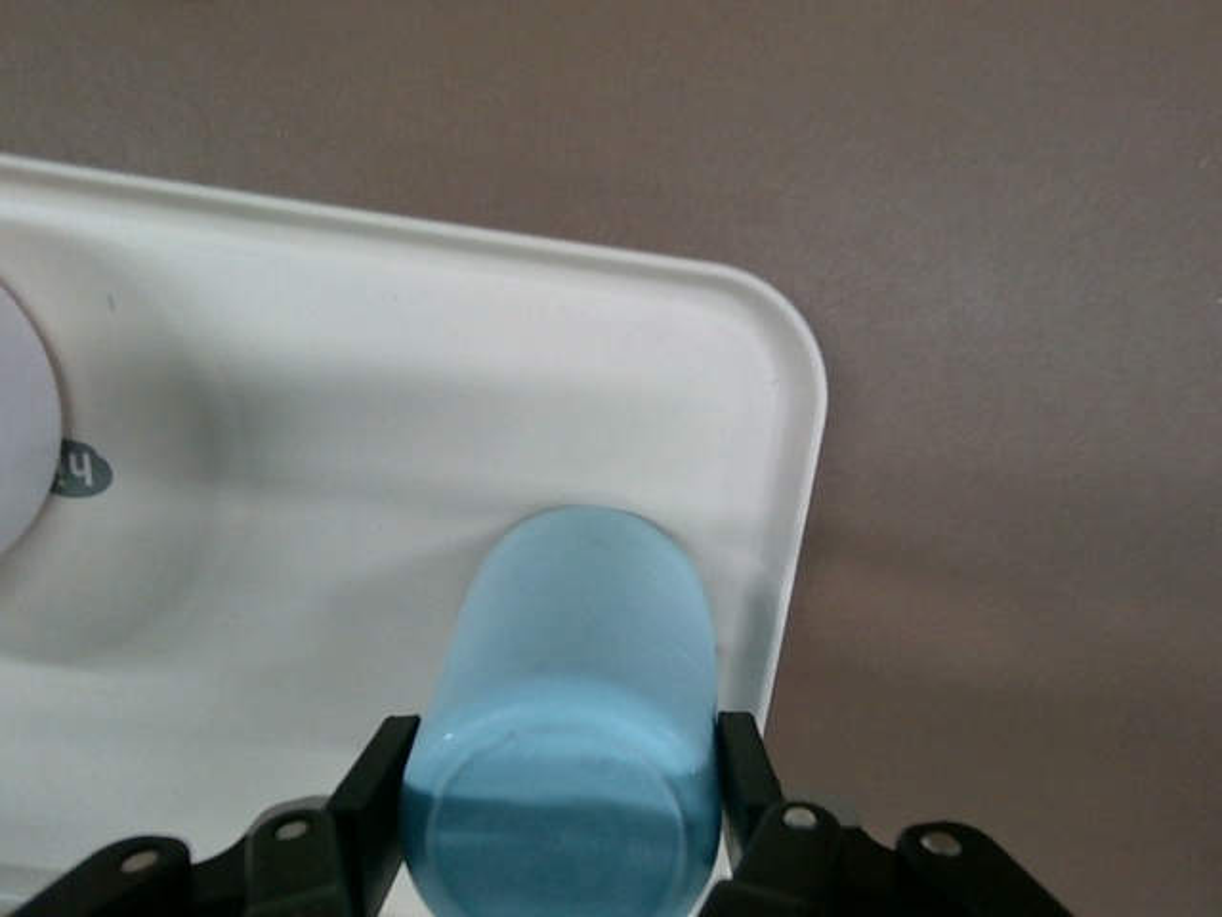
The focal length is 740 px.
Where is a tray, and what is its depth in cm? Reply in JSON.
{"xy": [325, 400], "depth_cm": 19.7}
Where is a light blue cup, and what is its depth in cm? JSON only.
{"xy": [562, 797], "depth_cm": 12.4}
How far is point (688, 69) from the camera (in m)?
0.18
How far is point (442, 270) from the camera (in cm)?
19.1
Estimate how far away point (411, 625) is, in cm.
20.6
